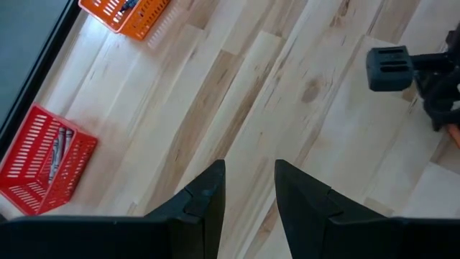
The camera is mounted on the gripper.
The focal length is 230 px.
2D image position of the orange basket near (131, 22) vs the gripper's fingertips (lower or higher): Higher.
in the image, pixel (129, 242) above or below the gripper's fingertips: Below.
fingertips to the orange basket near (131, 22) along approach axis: 0.301 m.
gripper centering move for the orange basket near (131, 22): 0.167 m to the left, 0.092 m up.
